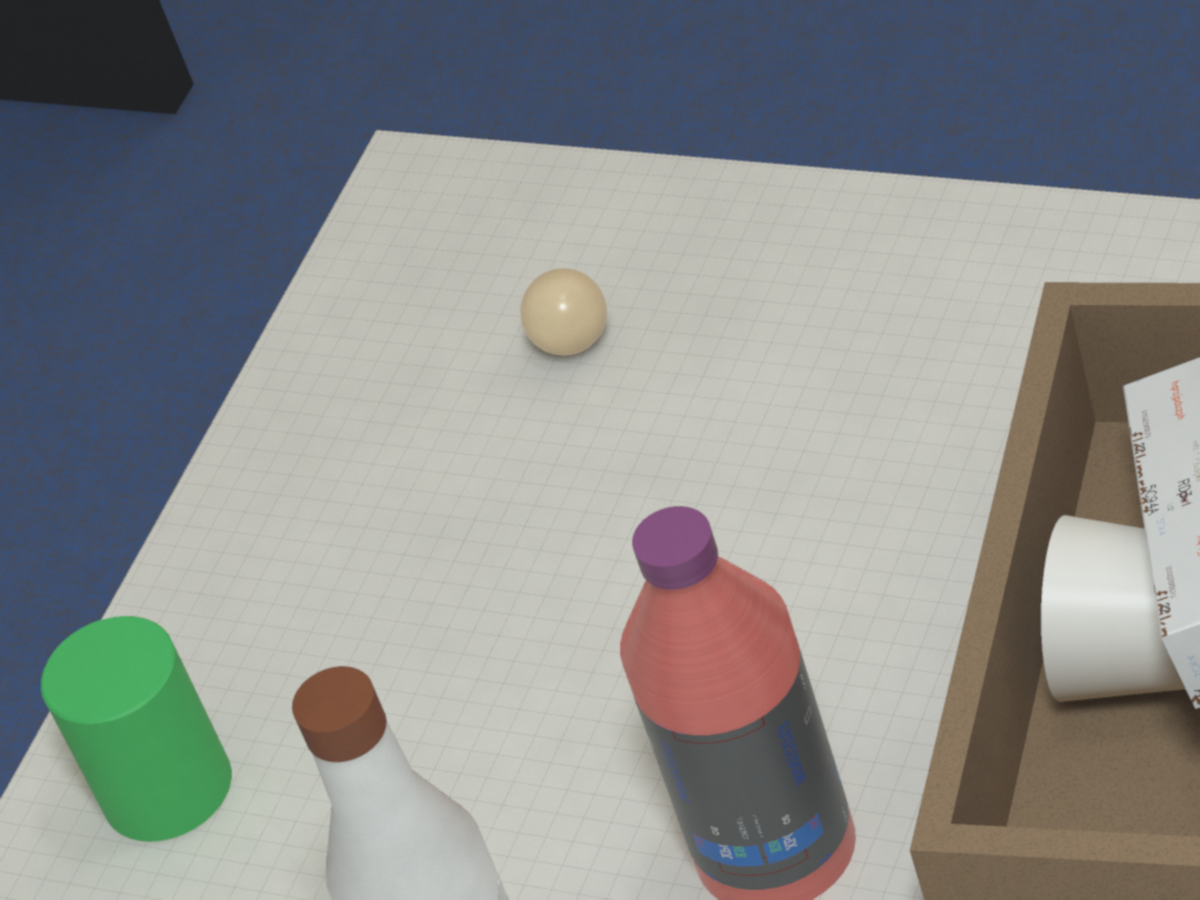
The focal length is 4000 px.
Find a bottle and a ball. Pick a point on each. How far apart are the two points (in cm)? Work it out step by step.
Bottle: pixel (732, 719), depth ~ 150.6 cm
Ball: pixel (563, 311), depth ~ 180.9 cm
Offset in the image plane ~ 17.7 cm
Depth offset = 180.9 - 150.6 = 30.3 cm
Total distance = sqrt(offset in the image plane**2 + depth offset**2) = sqrt(17.7**2 + 30.3**2) = 35.1 cm
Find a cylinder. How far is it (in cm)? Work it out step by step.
Pixel: (137, 728)
Edges: (86, 626), (188, 831)
Apparent size = sqrt((188 - 86)**2 + (831 - 626)**2) = 229 px
True size ~ 9.8 cm
Distance = focal length * true size / apparent size = 4000 * 9.8 / 229 = 171.2 cm
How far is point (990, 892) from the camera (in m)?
1.507
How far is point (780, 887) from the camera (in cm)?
157.9
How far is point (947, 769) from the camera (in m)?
1.522
